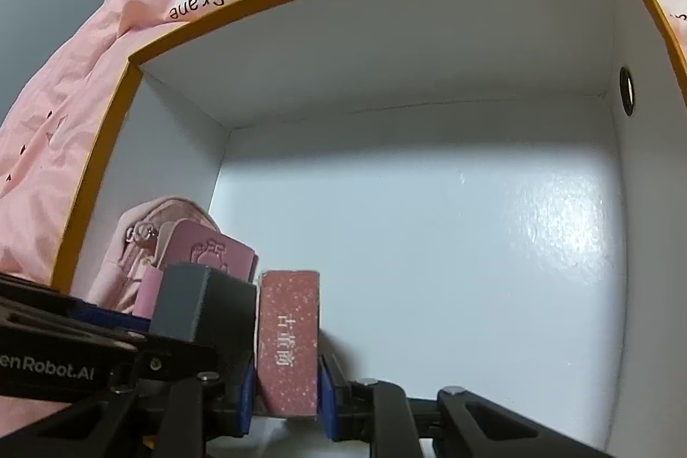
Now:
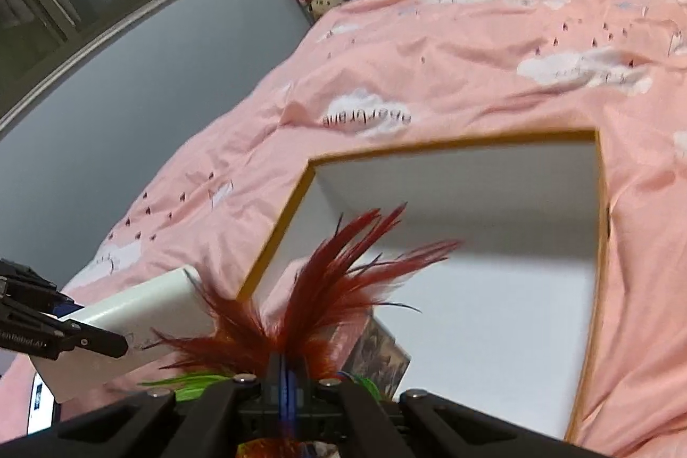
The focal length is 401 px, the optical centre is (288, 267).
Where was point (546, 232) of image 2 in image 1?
[516, 107]
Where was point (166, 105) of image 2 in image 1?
[22, 51]
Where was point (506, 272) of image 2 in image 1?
[462, 175]
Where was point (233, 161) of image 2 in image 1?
[71, 90]
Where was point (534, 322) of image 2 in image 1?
[525, 255]
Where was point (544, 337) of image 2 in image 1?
[545, 279]
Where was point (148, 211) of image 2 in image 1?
out of view
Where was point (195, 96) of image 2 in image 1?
[52, 33]
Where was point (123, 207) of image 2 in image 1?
out of view
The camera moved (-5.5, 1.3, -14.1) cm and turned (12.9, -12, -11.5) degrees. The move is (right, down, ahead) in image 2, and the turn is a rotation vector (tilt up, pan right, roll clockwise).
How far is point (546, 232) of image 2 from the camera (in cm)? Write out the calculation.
Match in image 1: (516, 107)
Lens distortion: too large to triangulate
Depth by eye: about 31.8 cm
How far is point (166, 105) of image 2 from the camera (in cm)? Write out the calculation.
Match in image 1: (22, 51)
Lens distortion: too large to triangulate
Depth by eye: about 155.7 cm
